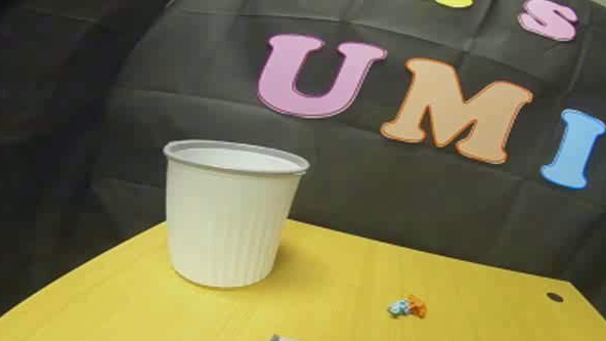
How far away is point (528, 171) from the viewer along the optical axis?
608 mm

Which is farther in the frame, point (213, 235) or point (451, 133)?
point (451, 133)

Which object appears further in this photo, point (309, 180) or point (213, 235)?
point (309, 180)

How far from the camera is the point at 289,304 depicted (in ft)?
1.395

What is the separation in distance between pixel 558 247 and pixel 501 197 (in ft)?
0.790

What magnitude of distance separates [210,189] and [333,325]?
0.252m

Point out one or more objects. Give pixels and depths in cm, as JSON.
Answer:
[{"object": "trash", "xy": [407, 306], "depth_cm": 43.1}, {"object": "tabletop", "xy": [134, 324], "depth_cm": 31.7}]

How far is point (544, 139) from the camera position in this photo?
589 mm

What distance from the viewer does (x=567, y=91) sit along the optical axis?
557mm

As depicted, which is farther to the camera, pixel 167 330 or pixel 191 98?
pixel 191 98

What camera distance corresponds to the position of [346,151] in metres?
0.687

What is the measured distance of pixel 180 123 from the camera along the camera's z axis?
74.4 centimetres

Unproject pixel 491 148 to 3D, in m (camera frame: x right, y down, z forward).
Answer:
(0.399, -0.067, 0.622)

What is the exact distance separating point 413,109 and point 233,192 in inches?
17.44

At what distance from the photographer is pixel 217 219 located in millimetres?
384

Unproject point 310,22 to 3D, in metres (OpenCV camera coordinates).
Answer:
(-0.003, -0.371, 0.655)

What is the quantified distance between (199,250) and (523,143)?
2.220 feet

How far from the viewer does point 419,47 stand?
62.1cm
